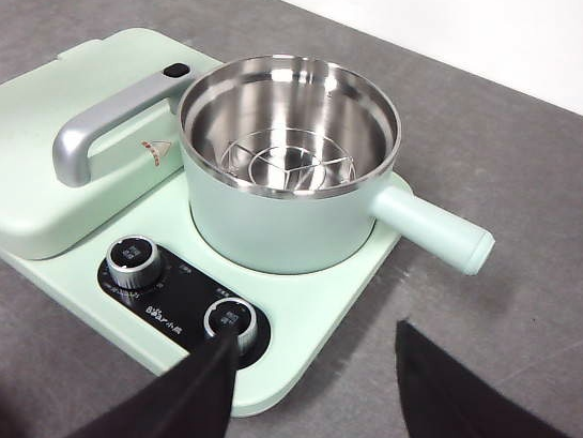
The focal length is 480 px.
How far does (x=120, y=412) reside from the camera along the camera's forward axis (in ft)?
0.269

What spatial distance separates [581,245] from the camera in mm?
469

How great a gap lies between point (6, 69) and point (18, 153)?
0.970ft

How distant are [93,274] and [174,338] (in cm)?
7.9

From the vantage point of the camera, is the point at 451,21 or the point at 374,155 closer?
the point at 374,155

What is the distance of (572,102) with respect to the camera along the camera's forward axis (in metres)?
0.626

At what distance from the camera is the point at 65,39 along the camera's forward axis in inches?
25.93

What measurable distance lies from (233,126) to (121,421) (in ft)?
1.083

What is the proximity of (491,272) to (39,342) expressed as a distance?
1.252 feet

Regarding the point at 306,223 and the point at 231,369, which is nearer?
the point at 231,369

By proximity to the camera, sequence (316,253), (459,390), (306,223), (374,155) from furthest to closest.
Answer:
1. (374,155)
2. (316,253)
3. (306,223)
4. (459,390)

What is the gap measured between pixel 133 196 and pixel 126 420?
1.066 feet

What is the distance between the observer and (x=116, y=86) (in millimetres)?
443

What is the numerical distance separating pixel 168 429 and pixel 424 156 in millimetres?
509

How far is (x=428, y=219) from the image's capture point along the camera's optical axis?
0.318 metres

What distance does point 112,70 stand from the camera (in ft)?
1.516

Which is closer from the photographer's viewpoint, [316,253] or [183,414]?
[183,414]

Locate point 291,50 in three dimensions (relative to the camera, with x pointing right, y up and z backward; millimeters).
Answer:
(0, 237, -685)

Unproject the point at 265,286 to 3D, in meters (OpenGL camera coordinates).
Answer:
(-0.018, -0.049, -0.348)

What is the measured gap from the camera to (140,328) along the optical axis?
0.319 metres

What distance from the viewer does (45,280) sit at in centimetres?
34.1

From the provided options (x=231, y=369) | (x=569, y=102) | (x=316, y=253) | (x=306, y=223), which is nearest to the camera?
(x=231, y=369)

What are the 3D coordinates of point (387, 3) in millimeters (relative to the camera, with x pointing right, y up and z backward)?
(141, 314, -703)
